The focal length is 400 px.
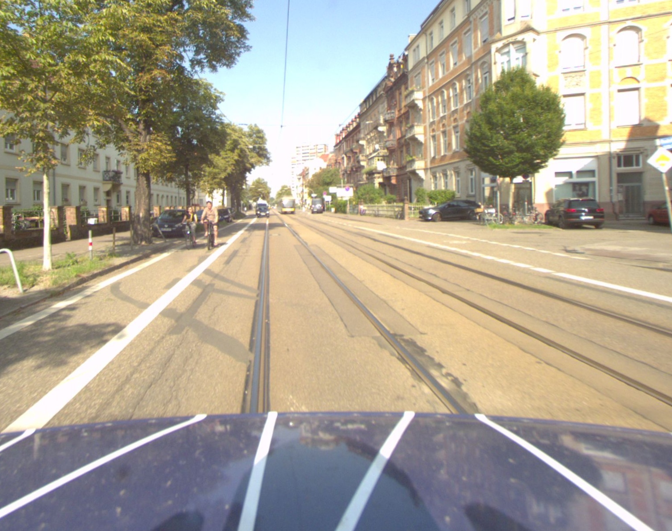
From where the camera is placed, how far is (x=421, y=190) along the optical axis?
4380 cm

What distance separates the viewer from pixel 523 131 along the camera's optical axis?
23.7 m

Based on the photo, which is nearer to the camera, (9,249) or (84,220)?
(9,249)

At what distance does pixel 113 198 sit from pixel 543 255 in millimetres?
35880

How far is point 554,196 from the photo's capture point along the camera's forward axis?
95.5ft

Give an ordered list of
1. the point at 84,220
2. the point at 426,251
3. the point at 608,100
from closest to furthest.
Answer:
1. the point at 426,251
2. the point at 84,220
3. the point at 608,100

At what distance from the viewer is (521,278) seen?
9331mm

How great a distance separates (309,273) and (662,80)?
95.2ft

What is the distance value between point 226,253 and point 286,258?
256 cm

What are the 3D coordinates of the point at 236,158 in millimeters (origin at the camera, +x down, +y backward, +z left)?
(-11622, -41744, 10973)

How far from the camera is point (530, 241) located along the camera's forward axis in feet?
58.8

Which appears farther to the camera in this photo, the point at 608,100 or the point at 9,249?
the point at 608,100

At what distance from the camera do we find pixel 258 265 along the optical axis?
11055 mm

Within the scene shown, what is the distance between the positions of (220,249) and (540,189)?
2332 cm

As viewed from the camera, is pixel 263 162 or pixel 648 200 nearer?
pixel 648 200

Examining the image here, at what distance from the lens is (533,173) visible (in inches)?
953

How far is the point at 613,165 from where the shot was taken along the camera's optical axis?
2814 cm

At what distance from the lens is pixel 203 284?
8410mm

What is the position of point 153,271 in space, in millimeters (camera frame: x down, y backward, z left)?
(183, -10144, 4848)

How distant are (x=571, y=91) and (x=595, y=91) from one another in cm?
128

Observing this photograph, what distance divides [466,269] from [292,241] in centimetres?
929

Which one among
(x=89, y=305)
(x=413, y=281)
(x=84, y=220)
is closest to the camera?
(x=89, y=305)

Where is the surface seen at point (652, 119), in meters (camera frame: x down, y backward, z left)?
(-9.21, -27.36, -19.15)
